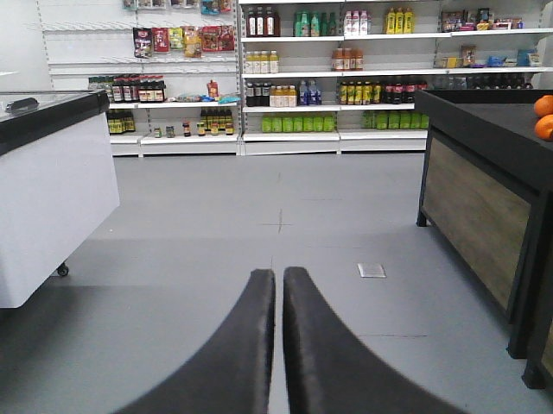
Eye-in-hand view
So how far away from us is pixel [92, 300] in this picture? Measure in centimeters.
180.2

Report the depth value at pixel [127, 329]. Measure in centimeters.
161.3

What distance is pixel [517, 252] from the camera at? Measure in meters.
1.392

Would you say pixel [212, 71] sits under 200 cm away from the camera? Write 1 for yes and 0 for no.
0

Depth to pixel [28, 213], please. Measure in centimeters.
125.6

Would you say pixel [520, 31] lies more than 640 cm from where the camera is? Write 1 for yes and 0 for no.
0

